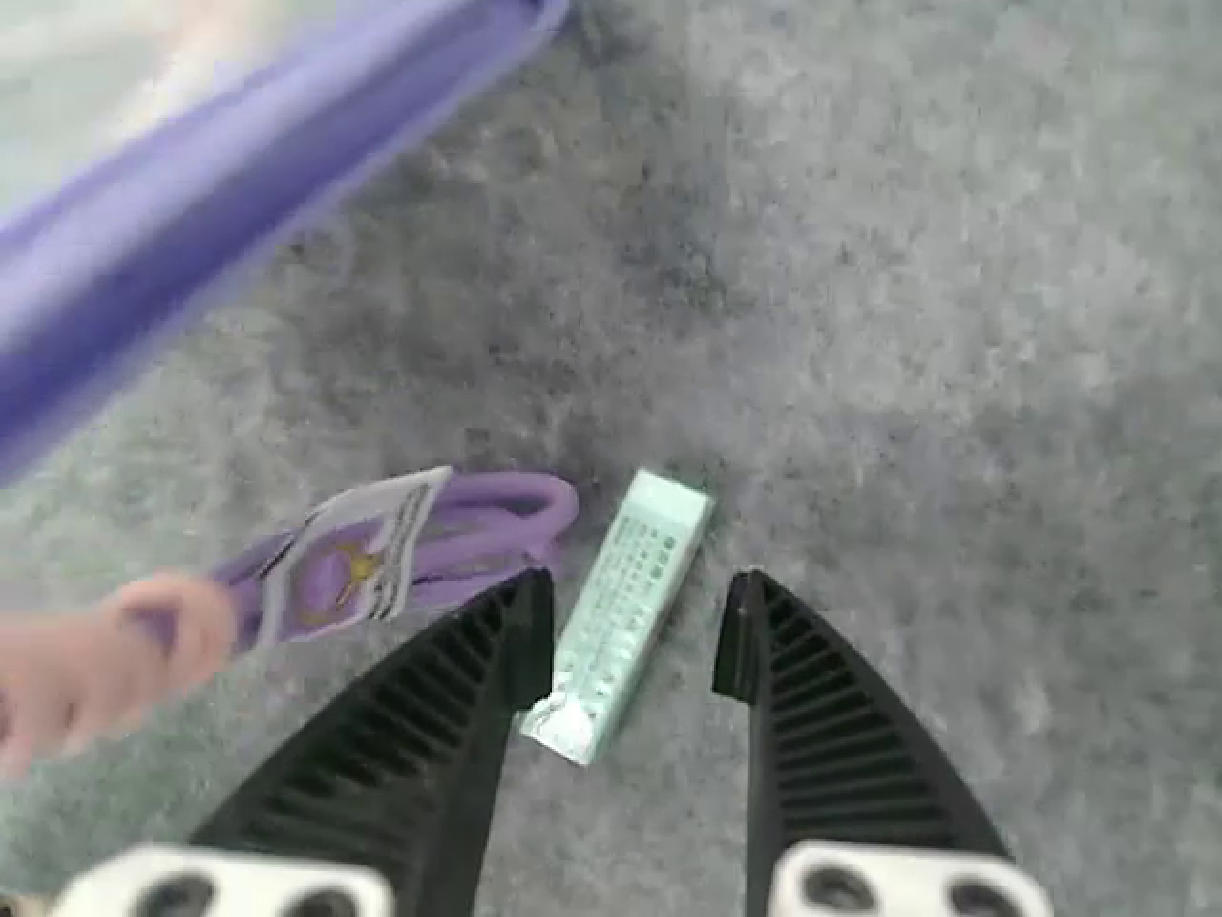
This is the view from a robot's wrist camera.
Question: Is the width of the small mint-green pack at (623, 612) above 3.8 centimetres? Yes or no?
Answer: no

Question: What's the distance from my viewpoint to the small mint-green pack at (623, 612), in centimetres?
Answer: 17.1 centimetres

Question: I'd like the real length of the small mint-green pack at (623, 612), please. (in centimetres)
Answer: 5.9 centimetres

